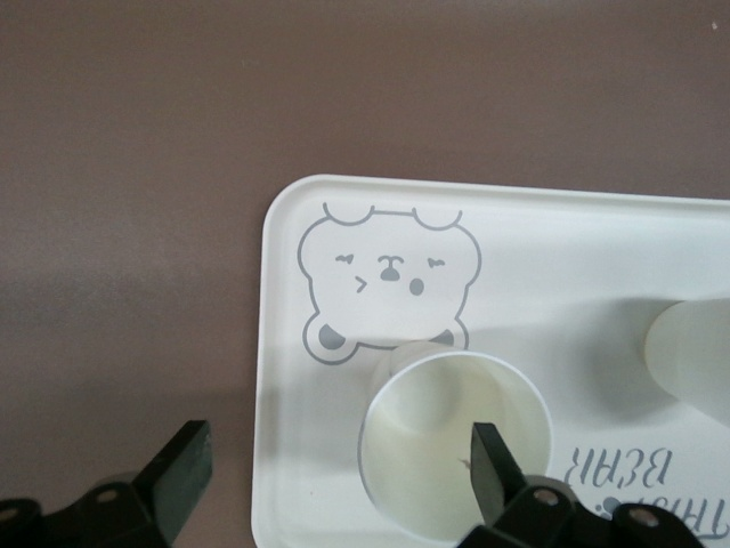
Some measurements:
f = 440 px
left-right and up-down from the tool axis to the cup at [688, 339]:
Right 6.9 in, then up 1.0 in.
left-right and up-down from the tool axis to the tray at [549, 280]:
Right 4.5 in, then up 2.1 in.
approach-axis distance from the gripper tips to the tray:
3.8 in.
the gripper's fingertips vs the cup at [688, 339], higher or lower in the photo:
Lower.
